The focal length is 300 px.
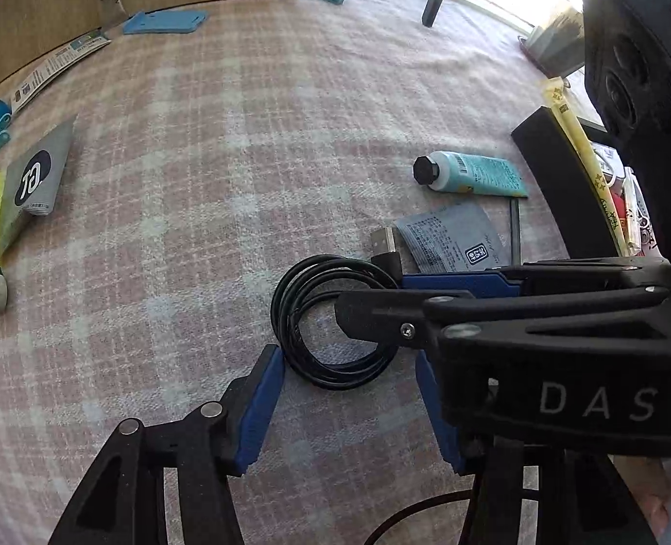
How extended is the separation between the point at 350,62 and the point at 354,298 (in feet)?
0.629

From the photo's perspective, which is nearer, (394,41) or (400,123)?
(400,123)

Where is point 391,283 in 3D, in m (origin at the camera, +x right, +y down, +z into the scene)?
(0.026, 0.005, 0.134)

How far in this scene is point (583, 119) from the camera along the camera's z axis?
214 mm

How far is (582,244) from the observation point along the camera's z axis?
0.604 feet

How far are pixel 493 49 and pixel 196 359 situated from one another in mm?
479

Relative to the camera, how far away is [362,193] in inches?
6.21

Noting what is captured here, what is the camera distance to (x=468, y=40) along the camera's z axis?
269 millimetres

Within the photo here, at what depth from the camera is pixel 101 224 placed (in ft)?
0.384

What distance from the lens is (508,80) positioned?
26.1 centimetres

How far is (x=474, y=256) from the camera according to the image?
0.524 feet

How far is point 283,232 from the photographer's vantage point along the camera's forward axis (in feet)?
0.463

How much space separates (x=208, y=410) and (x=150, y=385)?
53 mm

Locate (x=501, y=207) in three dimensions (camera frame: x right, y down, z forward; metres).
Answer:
(0.118, -0.047, 0.186)

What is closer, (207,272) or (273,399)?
(273,399)

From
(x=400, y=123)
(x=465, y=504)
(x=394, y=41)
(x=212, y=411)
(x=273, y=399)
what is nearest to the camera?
(x=212, y=411)

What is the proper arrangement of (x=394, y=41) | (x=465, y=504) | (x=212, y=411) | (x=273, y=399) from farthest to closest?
(x=394, y=41), (x=465, y=504), (x=273, y=399), (x=212, y=411)

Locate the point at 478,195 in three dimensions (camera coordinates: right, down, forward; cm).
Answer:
(9.7, -5.2, 18.1)

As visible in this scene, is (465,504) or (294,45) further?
(294,45)

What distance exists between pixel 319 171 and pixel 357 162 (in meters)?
0.024

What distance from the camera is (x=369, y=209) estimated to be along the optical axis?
0.156 metres

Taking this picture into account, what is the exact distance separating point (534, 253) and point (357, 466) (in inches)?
7.32

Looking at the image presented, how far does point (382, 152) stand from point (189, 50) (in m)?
0.169
